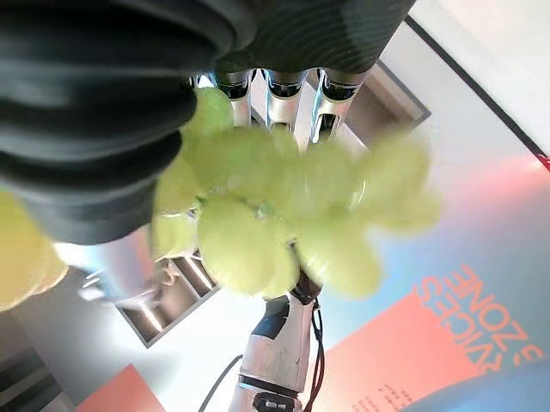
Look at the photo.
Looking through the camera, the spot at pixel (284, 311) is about 341 mm away.
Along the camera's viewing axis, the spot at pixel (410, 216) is 85 mm out.
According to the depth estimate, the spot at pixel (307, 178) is 94 mm from the camera.
